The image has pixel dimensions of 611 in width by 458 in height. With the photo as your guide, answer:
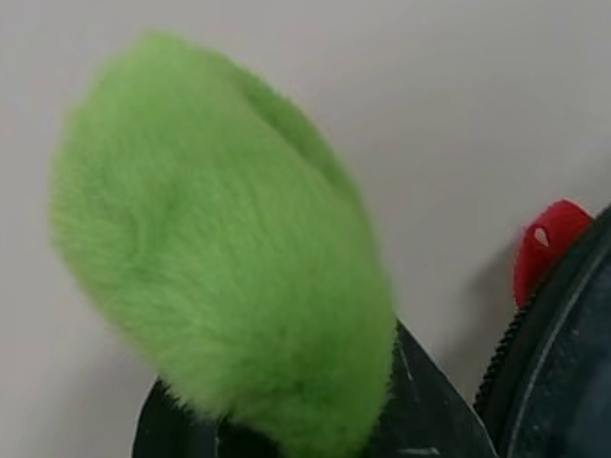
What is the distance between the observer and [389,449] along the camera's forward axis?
2.47 inches

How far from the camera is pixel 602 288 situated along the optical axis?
5.71 inches

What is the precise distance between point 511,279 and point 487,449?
0.347ft

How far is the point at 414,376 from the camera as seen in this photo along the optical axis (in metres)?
0.070

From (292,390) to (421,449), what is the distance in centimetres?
1.3

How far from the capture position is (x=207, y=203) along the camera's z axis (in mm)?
65

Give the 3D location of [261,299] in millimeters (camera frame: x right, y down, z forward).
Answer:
(-4, 6, 63)

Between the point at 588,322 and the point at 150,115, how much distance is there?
0.106 m

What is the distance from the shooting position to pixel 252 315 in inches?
2.47

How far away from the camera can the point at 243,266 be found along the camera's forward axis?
63 millimetres

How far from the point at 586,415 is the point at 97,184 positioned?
109 mm

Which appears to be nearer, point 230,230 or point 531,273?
point 230,230

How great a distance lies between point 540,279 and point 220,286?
0.356 ft

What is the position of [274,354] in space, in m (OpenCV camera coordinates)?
(-0.003, 0.011, 0.062)

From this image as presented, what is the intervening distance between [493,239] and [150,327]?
0.127 metres

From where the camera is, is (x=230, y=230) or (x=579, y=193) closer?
(x=230, y=230)

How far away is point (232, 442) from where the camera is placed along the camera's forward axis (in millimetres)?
60

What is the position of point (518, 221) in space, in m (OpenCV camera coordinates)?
(0.050, -0.002, 0.175)

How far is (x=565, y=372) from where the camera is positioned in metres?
0.141

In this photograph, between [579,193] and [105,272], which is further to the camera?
[579,193]

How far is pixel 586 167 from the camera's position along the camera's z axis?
0.176 meters
